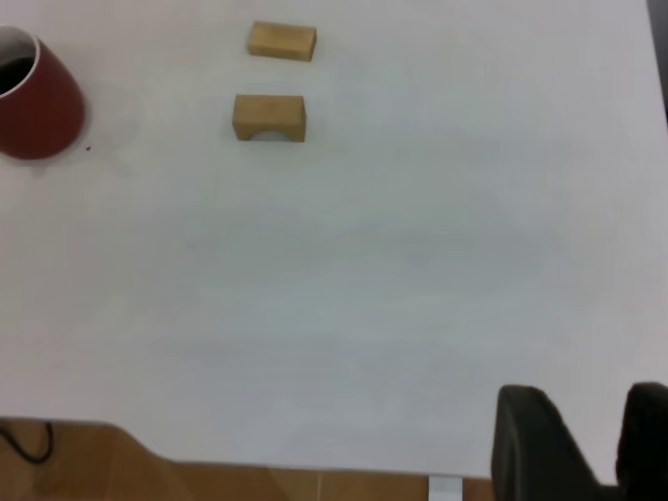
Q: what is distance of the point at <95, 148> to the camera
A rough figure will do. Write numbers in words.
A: Fifty-nine centimetres
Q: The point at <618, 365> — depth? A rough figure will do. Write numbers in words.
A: Forty-nine centimetres
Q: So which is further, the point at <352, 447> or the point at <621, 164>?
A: The point at <621, 164>
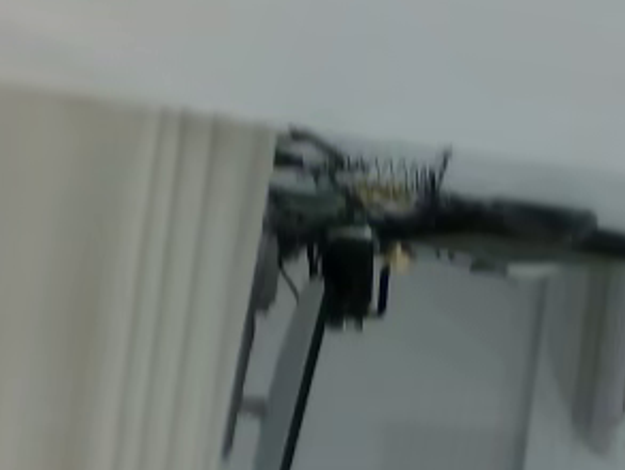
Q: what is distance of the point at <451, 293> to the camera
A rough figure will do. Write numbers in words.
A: Three hundred forty centimetres
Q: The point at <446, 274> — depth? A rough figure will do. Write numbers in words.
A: Three hundred forty centimetres
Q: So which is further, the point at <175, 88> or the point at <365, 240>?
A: The point at <365, 240>
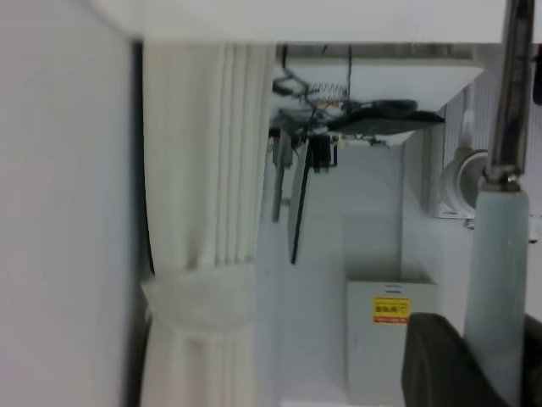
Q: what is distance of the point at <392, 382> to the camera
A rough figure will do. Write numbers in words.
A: Three hundred forty-six centimetres
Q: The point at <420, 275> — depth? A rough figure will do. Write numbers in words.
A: Three hundred thirty-seven centimetres
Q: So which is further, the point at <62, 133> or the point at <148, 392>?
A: The point at <148, 392>
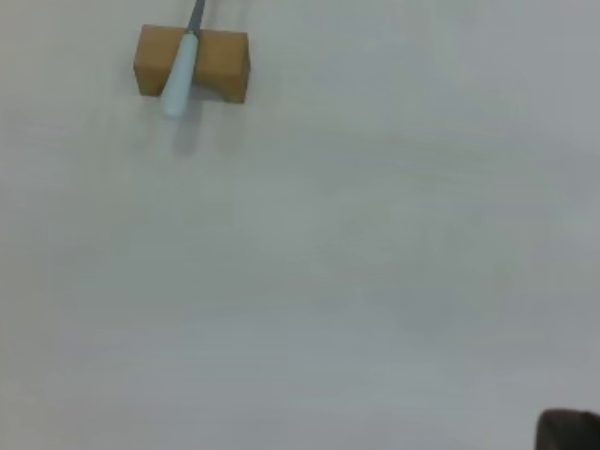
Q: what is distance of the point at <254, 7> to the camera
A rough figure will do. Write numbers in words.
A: Sixty-one centimetres
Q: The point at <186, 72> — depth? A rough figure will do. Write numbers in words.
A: Fifty-four centimetres
